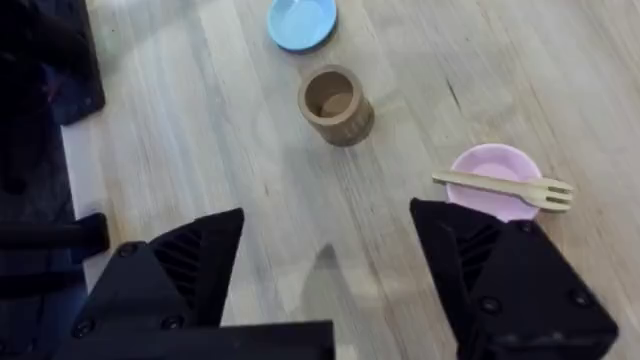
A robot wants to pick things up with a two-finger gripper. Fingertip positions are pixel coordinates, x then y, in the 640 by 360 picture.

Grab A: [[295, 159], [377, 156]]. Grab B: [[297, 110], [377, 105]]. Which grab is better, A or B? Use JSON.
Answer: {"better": "B", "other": "misses"}

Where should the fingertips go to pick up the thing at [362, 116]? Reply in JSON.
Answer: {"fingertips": [[300, 128], [373, 87]]}

